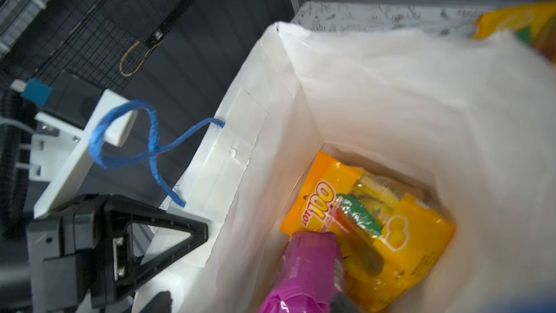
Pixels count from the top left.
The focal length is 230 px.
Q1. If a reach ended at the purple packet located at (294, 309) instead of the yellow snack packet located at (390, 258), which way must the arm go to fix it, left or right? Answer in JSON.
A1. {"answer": "right"}

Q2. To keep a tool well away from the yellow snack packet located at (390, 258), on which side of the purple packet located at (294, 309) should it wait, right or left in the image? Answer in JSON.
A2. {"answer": "left"}

